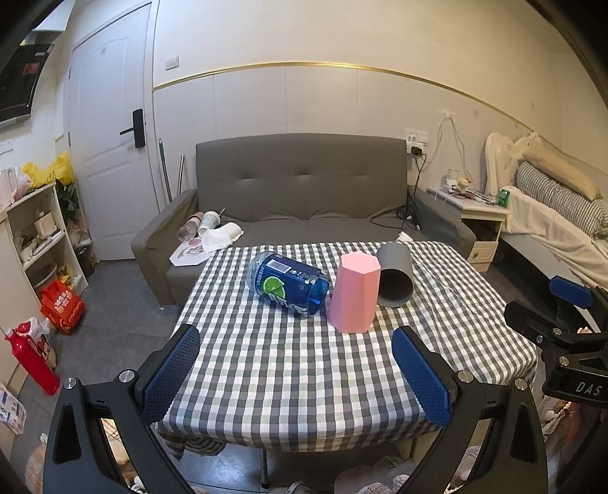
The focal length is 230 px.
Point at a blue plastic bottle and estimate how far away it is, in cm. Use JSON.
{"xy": [288, 282], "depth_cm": 31.3}
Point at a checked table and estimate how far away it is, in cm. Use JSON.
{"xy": [296, 365], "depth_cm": 26.0}
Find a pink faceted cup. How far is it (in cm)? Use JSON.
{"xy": [354, 293], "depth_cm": 27.2}
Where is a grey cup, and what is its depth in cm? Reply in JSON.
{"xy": [395, 279], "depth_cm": 37.4}
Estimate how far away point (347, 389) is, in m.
0.226
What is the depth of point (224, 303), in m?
0.360
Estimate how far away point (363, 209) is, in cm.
120.4
